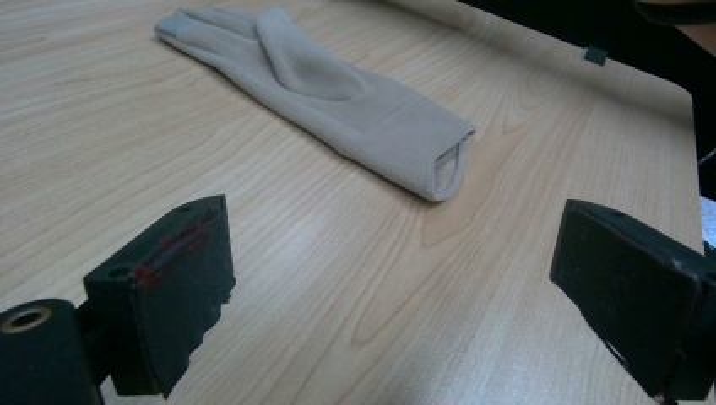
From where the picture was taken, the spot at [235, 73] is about 9.3 in away.
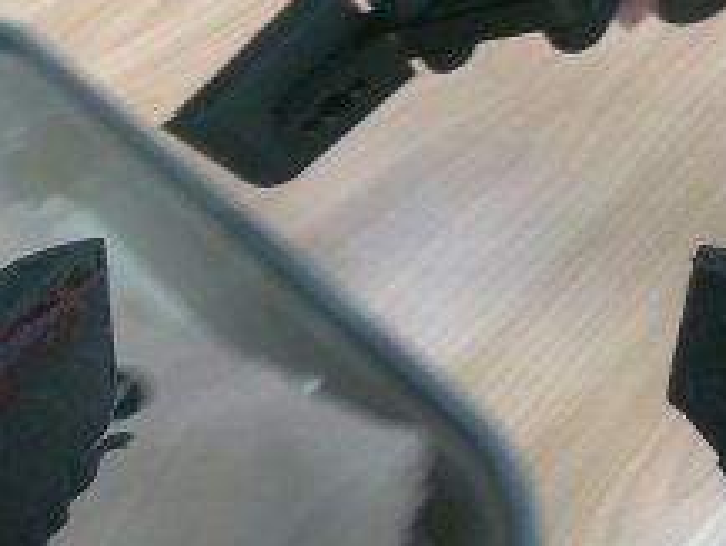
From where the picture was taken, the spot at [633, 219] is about 12.0 in away.
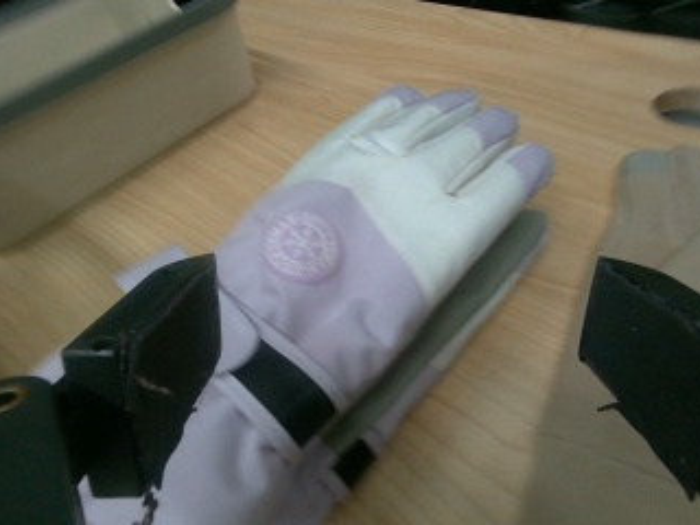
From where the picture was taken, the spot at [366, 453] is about 7.1 in away.
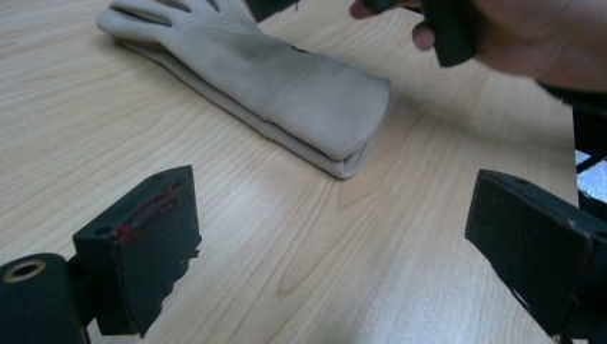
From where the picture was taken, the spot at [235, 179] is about 7.0 in away.
